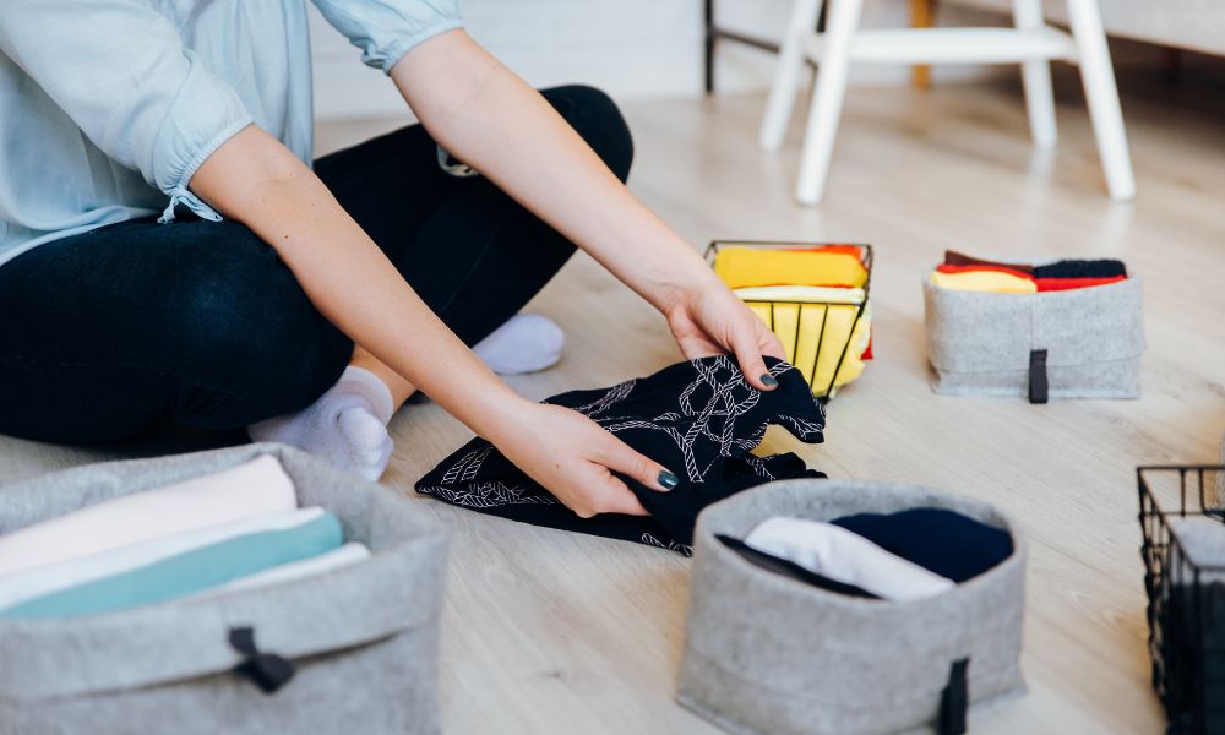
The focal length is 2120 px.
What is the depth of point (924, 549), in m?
1.774
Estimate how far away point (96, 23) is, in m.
1.979
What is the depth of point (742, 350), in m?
2.119
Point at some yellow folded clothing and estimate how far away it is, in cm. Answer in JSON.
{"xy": [788, 267], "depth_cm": 238.8}
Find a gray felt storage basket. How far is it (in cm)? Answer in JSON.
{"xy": [1036, 343], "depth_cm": 228.9}
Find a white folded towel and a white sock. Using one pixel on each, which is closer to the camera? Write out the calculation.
White folded towel: pixel (845, 557), depth ≈ 176.7 cm
White sock: pixel (341, 425), depth ≈ 214.3 cm
Compare the depths: 176.7 < 214.3
Answer: white folded towel
